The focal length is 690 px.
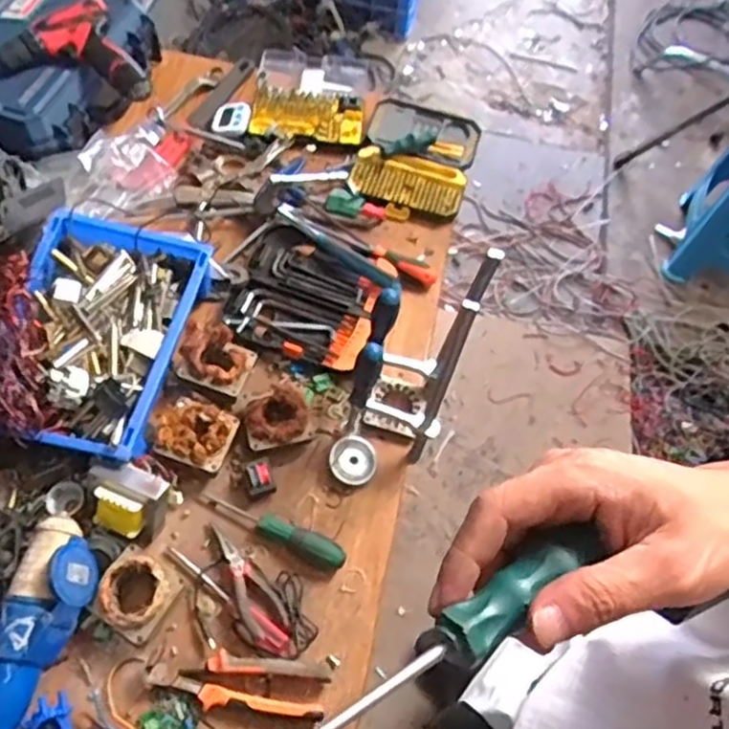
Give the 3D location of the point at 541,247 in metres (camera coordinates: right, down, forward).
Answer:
(0.569, -0.378, 2.210)

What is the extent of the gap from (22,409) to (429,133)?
77.5 cm

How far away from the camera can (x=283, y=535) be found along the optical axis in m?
0.819

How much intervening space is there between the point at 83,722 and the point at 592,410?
1.445 meters

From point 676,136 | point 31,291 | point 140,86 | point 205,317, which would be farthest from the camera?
point 676,136

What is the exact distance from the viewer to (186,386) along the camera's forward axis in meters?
0.897

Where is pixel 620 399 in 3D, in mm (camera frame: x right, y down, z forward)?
(692, 94, 1854)

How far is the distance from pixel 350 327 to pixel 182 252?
0.253 metres

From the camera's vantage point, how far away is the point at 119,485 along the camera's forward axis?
0.778m

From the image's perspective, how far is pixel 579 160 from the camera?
2.516 meters

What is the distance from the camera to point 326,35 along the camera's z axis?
8.065 ft

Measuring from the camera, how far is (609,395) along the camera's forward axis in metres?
1.854

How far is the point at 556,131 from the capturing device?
264.3 centimetres

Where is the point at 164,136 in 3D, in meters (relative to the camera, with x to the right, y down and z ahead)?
(-0.325, -0.370, 1.110)

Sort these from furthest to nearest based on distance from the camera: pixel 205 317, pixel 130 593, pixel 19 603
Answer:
pixel 205 317
pixel 130 593
pixel 19 603

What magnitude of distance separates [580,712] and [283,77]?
1.160 metres

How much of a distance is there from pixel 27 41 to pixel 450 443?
47.88 inches

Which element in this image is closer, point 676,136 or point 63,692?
point 63,692

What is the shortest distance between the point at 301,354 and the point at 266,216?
25.0 centimetres

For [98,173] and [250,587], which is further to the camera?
[98,173]

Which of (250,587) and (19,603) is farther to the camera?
(250,587)

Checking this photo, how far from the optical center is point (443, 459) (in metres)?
1.704

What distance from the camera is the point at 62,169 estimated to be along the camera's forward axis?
1047 mm
